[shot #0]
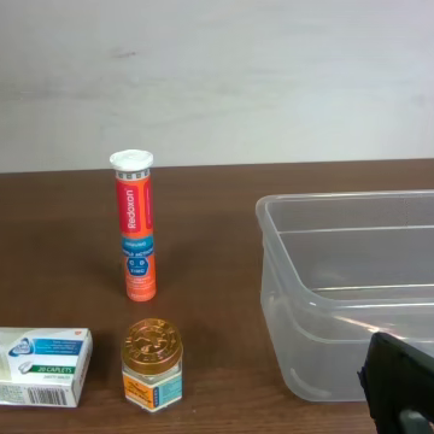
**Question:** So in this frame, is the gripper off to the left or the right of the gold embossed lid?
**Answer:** Right

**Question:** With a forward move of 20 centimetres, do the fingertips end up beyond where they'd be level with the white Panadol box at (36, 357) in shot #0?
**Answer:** Yes

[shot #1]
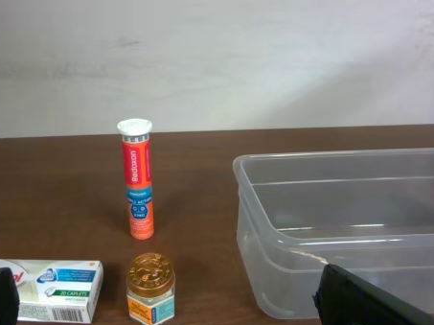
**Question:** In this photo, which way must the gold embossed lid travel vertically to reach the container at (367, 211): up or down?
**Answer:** Up

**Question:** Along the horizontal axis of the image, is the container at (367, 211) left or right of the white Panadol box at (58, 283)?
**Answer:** Right

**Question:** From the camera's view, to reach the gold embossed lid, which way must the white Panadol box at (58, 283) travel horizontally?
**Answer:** Right

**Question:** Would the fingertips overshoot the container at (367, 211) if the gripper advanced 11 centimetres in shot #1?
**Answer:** No

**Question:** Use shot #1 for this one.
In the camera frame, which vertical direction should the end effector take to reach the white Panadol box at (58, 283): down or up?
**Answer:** Down

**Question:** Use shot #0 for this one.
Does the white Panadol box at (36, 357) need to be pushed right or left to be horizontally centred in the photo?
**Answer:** Right

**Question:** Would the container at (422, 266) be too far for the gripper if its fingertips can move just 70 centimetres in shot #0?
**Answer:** No

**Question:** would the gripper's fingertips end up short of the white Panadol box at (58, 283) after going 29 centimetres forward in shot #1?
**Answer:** No

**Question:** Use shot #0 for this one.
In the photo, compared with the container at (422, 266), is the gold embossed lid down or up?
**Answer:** Down

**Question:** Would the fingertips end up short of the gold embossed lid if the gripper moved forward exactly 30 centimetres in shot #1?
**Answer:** No

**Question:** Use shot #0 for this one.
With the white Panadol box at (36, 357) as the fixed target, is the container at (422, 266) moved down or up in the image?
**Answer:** Down

